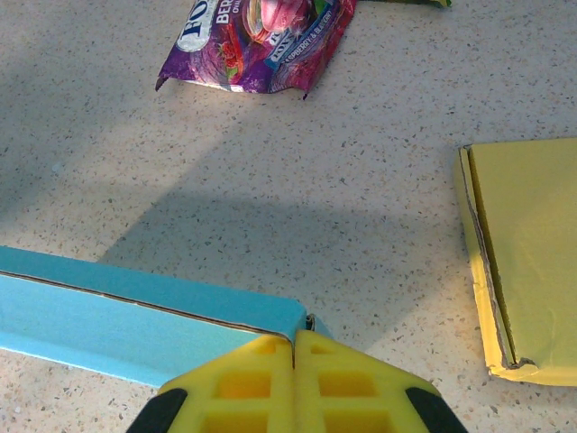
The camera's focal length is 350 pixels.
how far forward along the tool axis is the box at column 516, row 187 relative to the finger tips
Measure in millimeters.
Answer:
128 mm
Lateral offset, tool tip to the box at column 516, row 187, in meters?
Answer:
right 0.133 m
